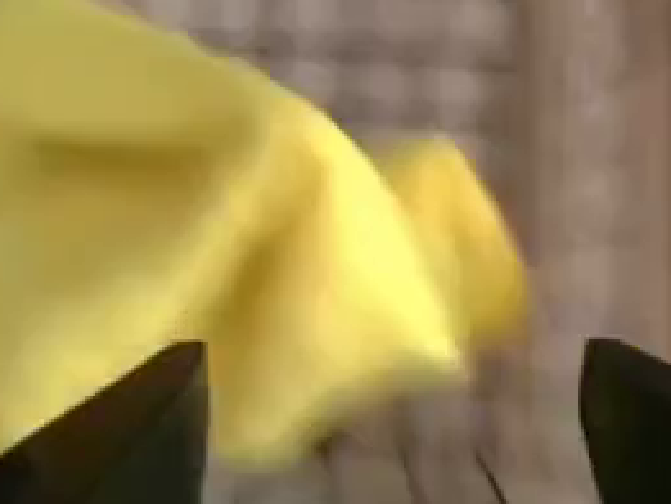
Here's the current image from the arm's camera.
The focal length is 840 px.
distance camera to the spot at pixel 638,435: 90 mm
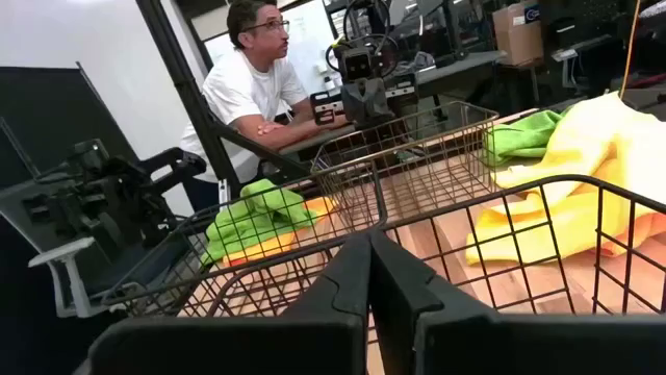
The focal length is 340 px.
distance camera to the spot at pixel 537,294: 321 mm
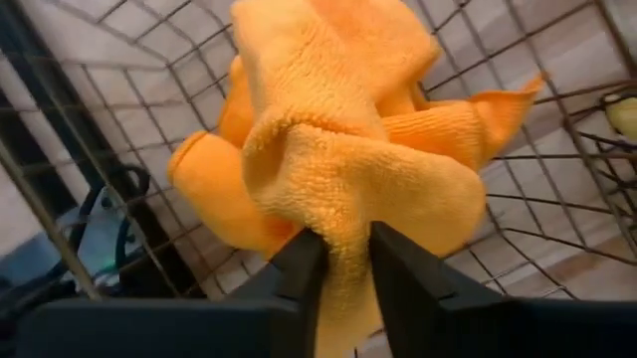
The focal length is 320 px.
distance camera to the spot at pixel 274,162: 106 mm
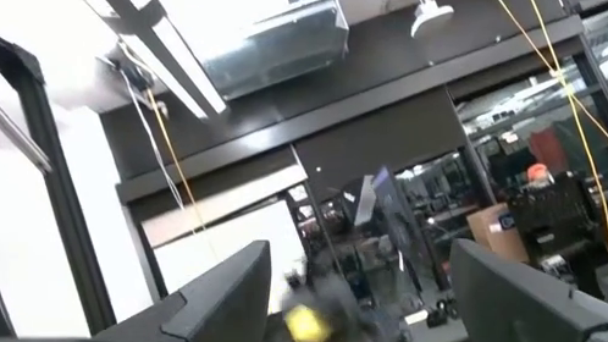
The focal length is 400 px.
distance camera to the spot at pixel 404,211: 1236 mm
